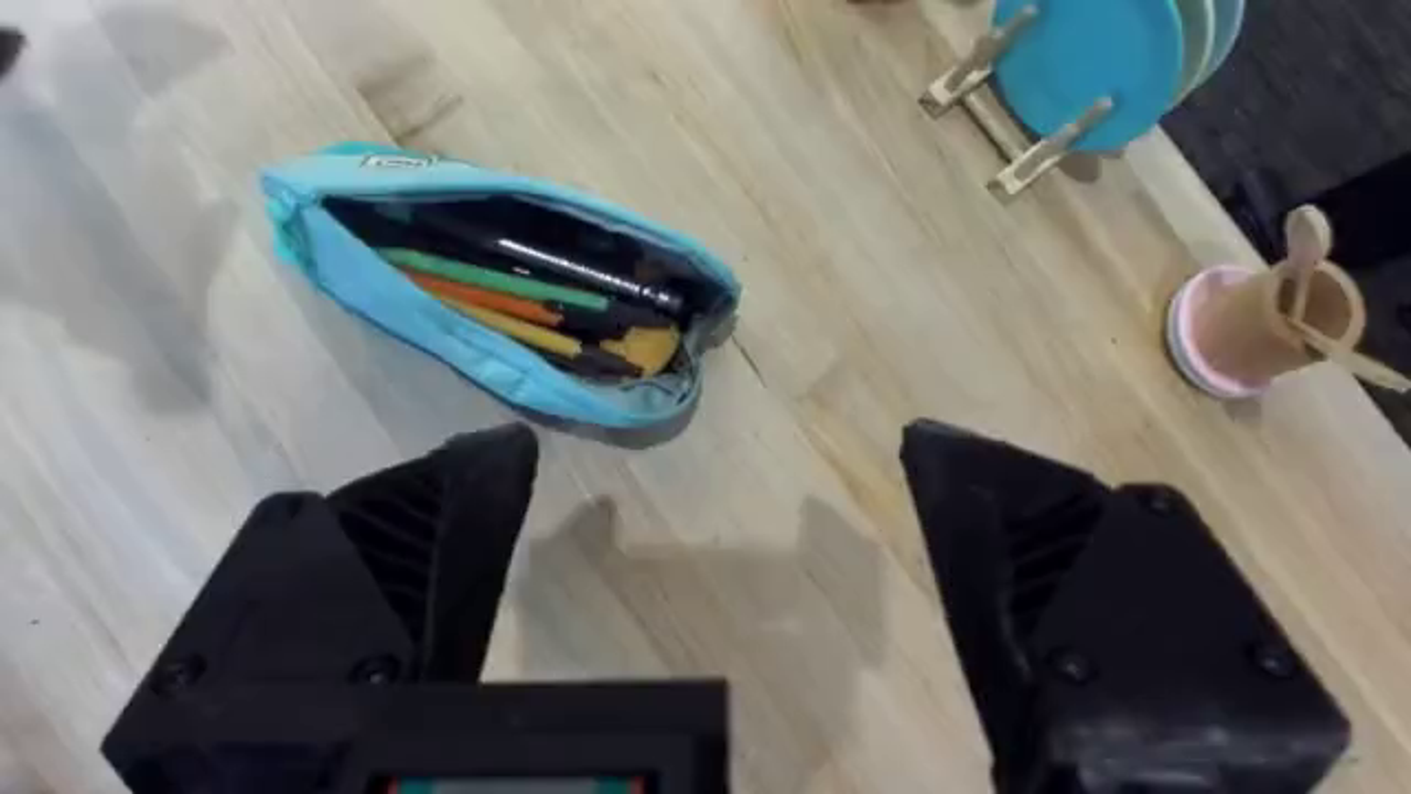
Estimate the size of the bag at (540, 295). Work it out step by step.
Actual span ≈ 21.6 cm
Edges: (262, 189), (697, 356)
Span in the image = √((697 − 262)² + (356 − 189)²) = 466 px
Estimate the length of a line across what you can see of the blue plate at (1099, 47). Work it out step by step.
Actual span ≈ 10.4 cm
Edges: (997, 76), (1180, 76)
Span in the image = 1180 − 997 = 183 px
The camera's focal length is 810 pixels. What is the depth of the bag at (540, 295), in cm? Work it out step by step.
Distance = focal length × actual span / span in the image = 810 × 21.6 / 466 = 37.5 cm
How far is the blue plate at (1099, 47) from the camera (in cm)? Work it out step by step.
Distance = focal length × actual span / span in the image = 810 × 10.4 / 183 = 46.0 cm
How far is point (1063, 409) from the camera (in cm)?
48.0
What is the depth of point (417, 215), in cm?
40.5
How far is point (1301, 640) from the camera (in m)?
0.479
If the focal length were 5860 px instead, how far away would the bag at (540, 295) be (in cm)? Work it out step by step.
Distance = focal length × actual span / span in the image = 5860 × 21.6 / 466 = 271.6 cm
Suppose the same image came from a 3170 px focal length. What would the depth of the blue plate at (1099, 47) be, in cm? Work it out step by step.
Distance = focal length × actual span / span in the image = 3170 × 10.4 / 183 = 180.2 cm
